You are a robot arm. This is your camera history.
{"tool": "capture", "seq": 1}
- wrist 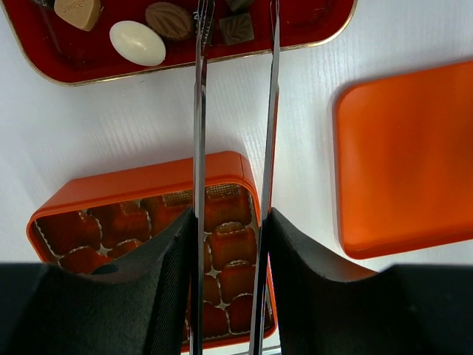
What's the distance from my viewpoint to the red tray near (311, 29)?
219 millimetres
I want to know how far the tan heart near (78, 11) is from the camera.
200 millimetres
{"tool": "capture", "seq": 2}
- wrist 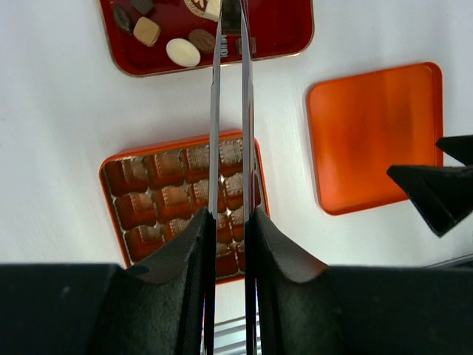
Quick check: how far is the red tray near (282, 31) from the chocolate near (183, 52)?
125 millimetres
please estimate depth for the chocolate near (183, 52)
332 millimetres
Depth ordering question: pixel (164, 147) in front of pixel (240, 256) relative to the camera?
Yes
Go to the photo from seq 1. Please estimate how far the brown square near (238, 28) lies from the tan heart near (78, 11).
112 millimetres
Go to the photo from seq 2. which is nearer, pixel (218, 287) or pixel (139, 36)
Pixel (139, 36)
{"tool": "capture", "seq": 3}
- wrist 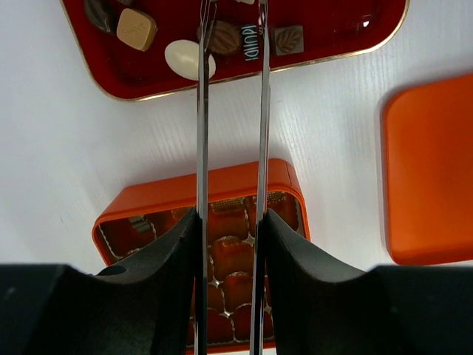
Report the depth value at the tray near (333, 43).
222 millimetres
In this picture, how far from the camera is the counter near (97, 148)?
276 millimetres
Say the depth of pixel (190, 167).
279 millimetres
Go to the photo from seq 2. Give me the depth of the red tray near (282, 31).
355 millimetres
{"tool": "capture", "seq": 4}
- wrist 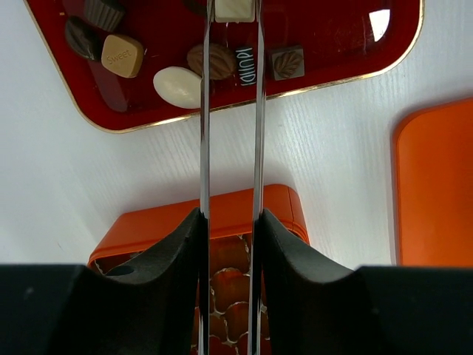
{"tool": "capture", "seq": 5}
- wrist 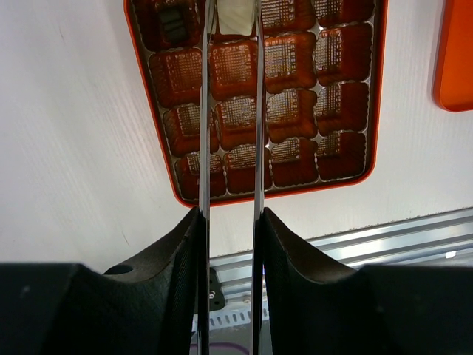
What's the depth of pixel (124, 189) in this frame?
318 millimetres
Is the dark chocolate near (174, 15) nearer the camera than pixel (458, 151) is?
Yes
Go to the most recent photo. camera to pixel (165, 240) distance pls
99 millimetres
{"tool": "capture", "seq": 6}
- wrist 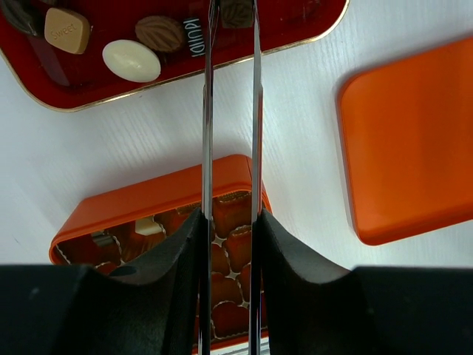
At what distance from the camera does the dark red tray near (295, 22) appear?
212 millimetres
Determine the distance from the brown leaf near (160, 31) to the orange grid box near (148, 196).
124 millimetres
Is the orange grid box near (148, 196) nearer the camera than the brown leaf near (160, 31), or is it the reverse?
The brown leaf
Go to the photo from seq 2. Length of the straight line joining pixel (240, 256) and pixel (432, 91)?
344 millimetres
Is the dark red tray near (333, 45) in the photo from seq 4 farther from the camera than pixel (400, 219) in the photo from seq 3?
No
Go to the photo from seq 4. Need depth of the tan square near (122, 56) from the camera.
201 millimetres
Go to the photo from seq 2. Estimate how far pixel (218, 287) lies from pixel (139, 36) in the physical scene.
352 millimetres
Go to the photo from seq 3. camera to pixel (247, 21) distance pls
220 millimetres
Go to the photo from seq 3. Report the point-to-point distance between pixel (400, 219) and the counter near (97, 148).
306 millimetres
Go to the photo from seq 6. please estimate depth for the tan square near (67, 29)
196 millimetres
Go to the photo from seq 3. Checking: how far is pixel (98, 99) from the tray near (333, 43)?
202 millimetres
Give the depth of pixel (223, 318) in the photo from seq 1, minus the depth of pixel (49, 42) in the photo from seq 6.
87 millimetres
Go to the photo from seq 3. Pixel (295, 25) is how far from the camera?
213 millimetres
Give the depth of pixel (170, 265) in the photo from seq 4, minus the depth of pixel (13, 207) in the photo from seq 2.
-297 millimetres
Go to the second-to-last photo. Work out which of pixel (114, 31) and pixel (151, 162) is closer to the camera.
Pixel (114, 31)
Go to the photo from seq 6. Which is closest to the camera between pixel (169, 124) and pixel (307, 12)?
Pixel (307, 12)
